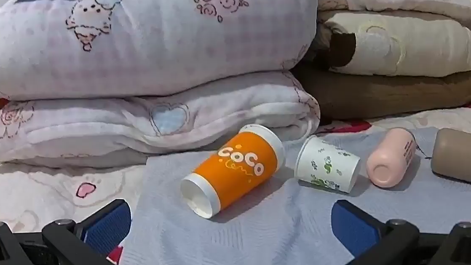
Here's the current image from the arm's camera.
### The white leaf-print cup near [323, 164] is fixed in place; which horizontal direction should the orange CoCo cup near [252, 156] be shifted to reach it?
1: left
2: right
2: right

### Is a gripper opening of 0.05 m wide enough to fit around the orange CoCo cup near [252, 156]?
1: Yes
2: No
2: No

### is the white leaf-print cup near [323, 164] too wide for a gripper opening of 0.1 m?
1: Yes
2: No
2: No

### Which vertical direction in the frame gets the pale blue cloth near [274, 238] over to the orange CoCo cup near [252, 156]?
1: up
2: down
1: up

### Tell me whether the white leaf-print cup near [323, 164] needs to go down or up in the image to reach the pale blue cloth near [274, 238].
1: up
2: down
2: down

